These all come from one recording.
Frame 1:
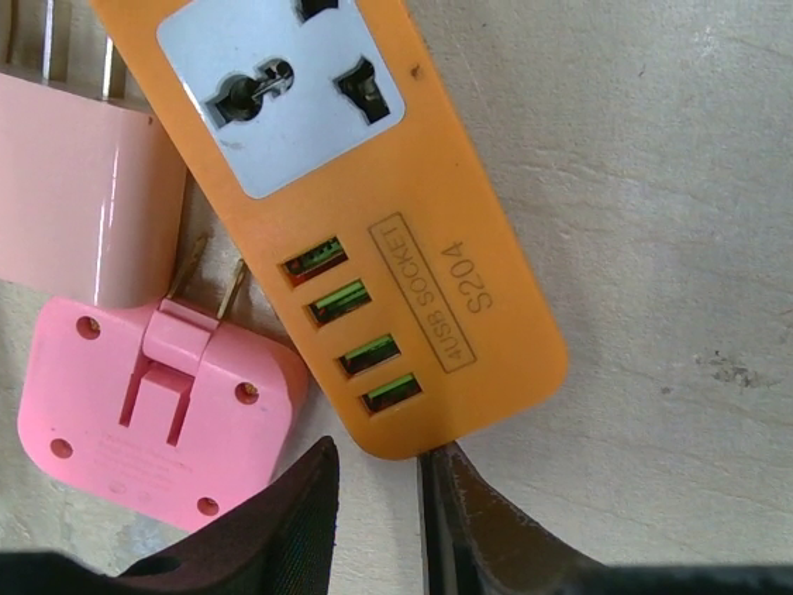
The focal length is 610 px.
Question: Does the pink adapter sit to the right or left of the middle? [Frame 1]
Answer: left

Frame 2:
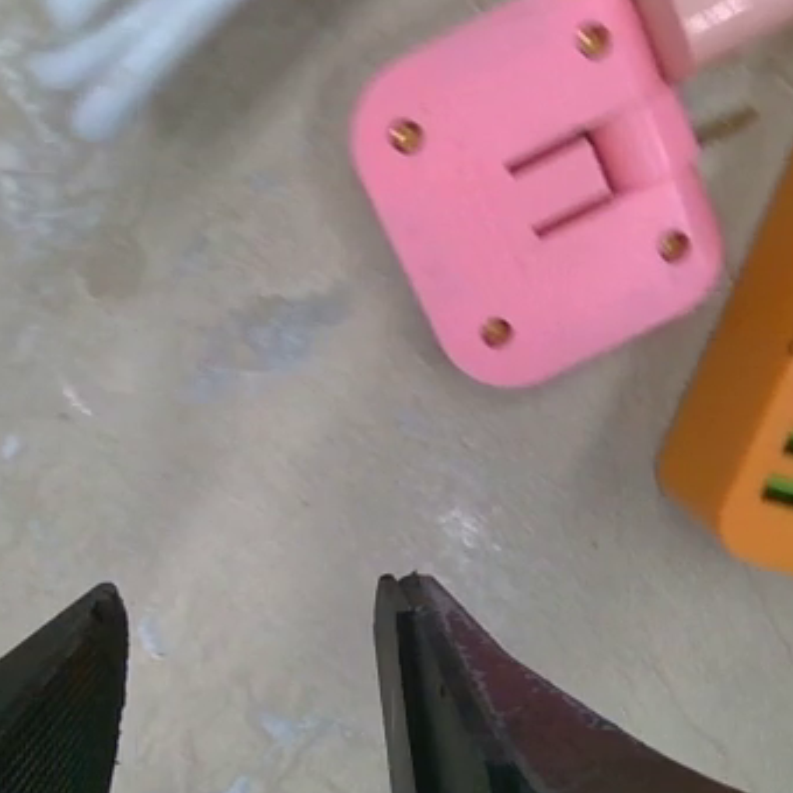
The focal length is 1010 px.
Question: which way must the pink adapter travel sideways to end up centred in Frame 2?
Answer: left

